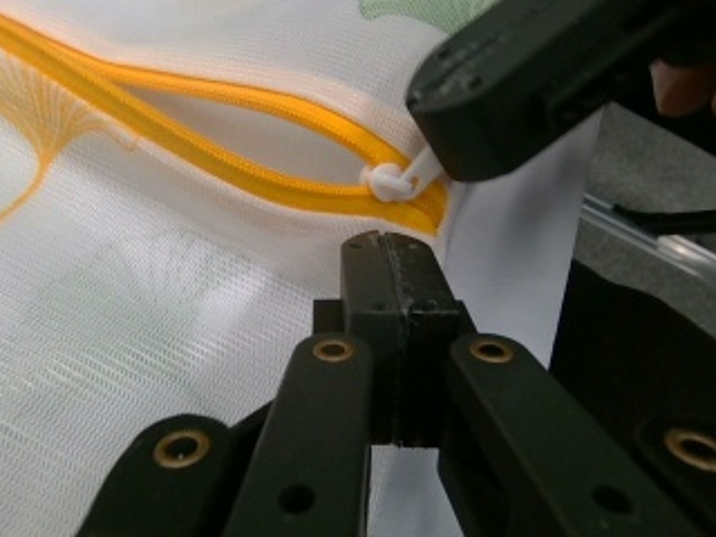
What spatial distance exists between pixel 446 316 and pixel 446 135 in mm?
33

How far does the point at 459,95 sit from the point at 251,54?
0.260 feet

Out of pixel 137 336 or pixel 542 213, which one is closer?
pixel 137 336

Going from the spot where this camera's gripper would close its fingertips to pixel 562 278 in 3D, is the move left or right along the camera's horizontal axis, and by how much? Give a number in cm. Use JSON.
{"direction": "right", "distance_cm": 5.1}

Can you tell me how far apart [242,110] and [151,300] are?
5.8cm

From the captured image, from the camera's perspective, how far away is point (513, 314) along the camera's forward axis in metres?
0.123

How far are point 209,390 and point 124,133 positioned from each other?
2.61 inches

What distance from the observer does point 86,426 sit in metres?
0.085

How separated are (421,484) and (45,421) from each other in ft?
0.232

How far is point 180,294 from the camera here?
10.1cm

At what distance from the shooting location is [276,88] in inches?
5.21

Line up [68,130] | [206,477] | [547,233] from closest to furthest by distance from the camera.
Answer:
[206,477] < [68,130] < [547,233]

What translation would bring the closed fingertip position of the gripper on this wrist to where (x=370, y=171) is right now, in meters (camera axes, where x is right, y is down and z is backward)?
(-0.001, -0.025, -0.002)

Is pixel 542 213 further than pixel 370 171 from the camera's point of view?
Yes

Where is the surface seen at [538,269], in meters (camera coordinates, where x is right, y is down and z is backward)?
(0.048, 0.000, -0.132)

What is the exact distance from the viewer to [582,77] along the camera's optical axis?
8.0 centimetres

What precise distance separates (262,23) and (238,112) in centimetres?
3.7

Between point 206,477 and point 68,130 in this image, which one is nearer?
point 206,477

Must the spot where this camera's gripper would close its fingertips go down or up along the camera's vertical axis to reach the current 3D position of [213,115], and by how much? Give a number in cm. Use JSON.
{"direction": "up", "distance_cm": 4.2}

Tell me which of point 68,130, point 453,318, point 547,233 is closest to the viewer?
point 453,318

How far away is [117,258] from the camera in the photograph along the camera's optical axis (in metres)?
0.101

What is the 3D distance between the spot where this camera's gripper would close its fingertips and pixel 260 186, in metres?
0.035

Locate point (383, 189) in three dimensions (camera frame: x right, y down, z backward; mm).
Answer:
(5, -17, -106)

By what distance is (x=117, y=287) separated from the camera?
98 millimetres

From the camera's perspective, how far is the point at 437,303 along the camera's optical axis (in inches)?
3.08

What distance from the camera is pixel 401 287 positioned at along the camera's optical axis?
0.272ft

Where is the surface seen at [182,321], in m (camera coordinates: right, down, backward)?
(-0.036, 0.011, -0.099)
